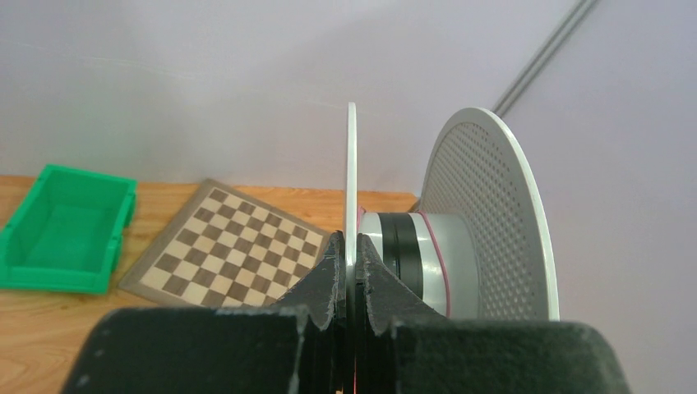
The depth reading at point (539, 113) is 87.3 cm.
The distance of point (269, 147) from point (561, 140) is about 67.1 cm.
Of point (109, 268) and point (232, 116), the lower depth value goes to point (109, 268).
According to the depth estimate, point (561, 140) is 82.8 cm from the camera.
